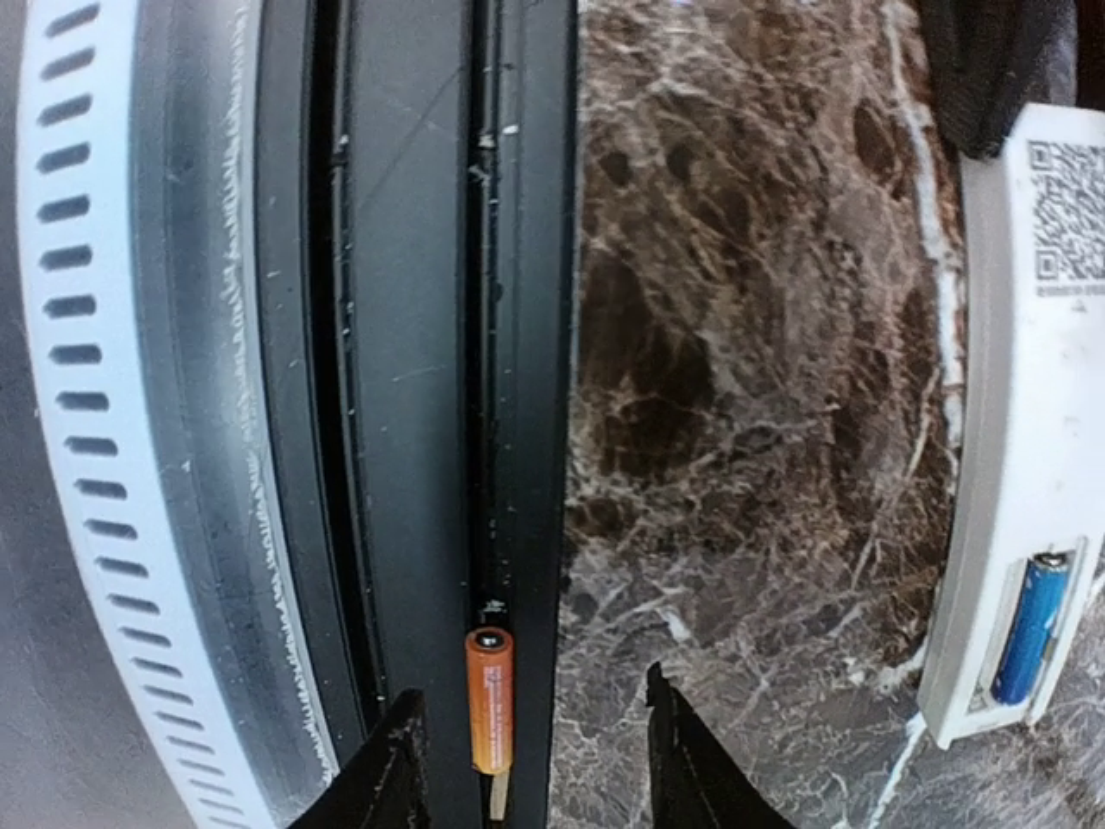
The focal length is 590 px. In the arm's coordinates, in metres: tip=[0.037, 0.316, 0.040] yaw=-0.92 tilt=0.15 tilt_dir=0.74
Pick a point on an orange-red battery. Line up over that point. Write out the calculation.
Orange-red battery: pixel (489, 646)
Where the gripper would land: (540, 615)
Gap right in the picture ≈ -0.011 m
Gap up in the picture ≈ -0.006 m
Picture right, in the arm's axes = (cos(yaw), sin(yaw)) = (cos(-0.92), sin(-0.92)) = (0.606, -0.796)
Picture up, in the arm's axes = (-sin(yaw), cos(yaw)) = (0.796, 0.606)
Move = gap right × picture right + gap up × picture up = -0.011 × (0.606, -0.796) + (-0.006) × (0.796, 0.606) = (-0.011, 0.005) m
New position = tip + move = (0.037, 0.316) + (-0.011, 0.005) = (0.026, 0.321) m
Distance to move = √((-0.011)² + 0.005²) = 0.012 m
Lined up before moving (within 0.02 m)? 0.012 < 0.02, so yes
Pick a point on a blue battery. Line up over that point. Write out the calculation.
Blue battery: pixel (1033, 600)
Where the gripper would land: (540, 615)
Gap right in the picture ≈ 0.114 m
Gap up in the picture ≈ 0.006 m
Picture right, in the arm's axes = (cos(yaw), sin(yaw)) = (cos(-0.92), sin(-0.92)) = (0.606, -0.796)
Picture up, in the arm's axes = (-sin(yaw), cos(yaw)) = (0.796, 0.606)
Move = gap right × picture right + gap up × picture up = 0.114 × (0.606, -0.796) + 0.006 × (0.796, 0.606) = (0.074, -0.087) m
New position = tip + move = (0.037, 0.316) + (0.074, -0.087) = (0.111, 0.229) m
Distance to move = √(0.074² + (-0.087)²) = 0.114 m
Lined up before moving (within 0.02 m)? 0.114 ≥ 0.02, so no
